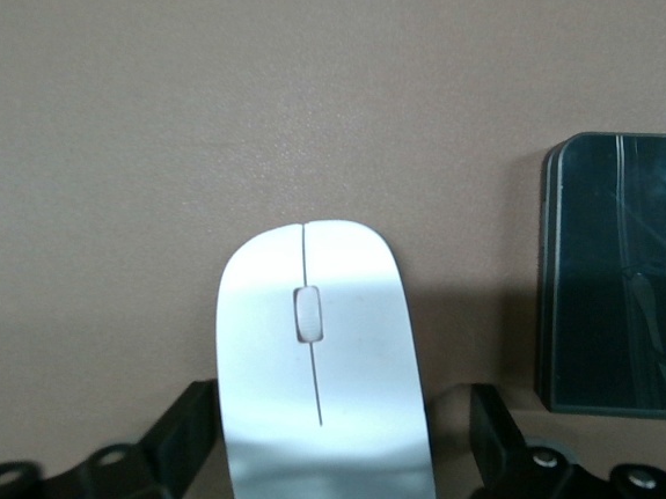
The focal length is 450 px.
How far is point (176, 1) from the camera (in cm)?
15.2
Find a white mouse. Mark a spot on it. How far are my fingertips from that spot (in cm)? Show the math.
Where the fingertips would meet: pixel (342, 395), depth ≈ 16.4 cm
White mouse: pixel (319, 388), depth ≈ 12.6 cm
Ahead = object depth − fingertip depth = 12.6 − 16.4 = -3.8 cm
Right of the fingertips ≈ -0.4 cm
Down from the fingertips ≈ -1.7 cm
Distance = √(ahead² + right² + down²) = √((-3.8)² + (-0.4)² + (-1.7)²) = 4.2 cm
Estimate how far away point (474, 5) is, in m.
0.148
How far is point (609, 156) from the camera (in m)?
0.132
